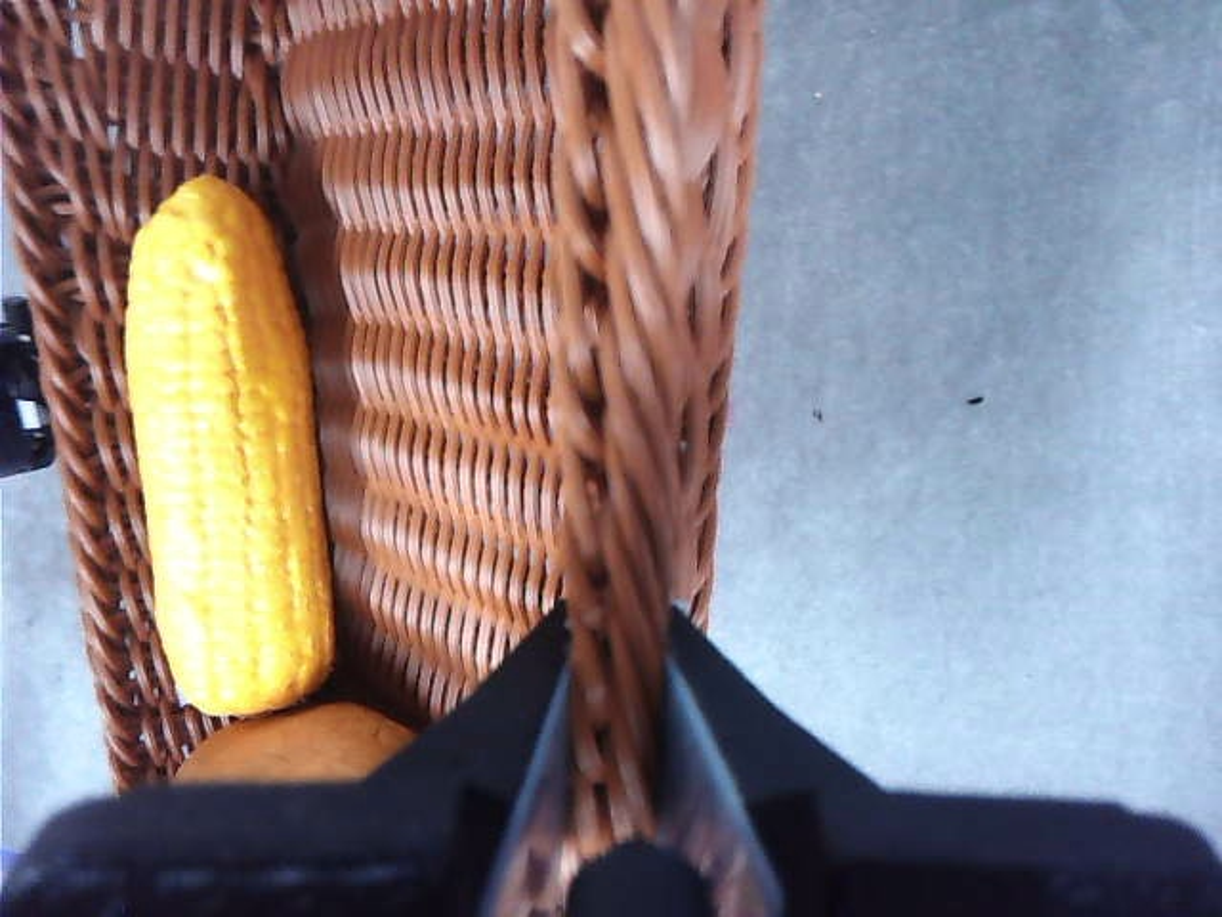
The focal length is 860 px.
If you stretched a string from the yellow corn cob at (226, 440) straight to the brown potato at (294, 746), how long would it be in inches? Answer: Approx. 3.1 inches.
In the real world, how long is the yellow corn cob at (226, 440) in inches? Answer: Approx. 5.3 inches.
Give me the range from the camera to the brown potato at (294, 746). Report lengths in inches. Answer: Approx. 8.5 inches.
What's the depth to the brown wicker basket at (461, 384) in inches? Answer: Approx. 7.7 inches.
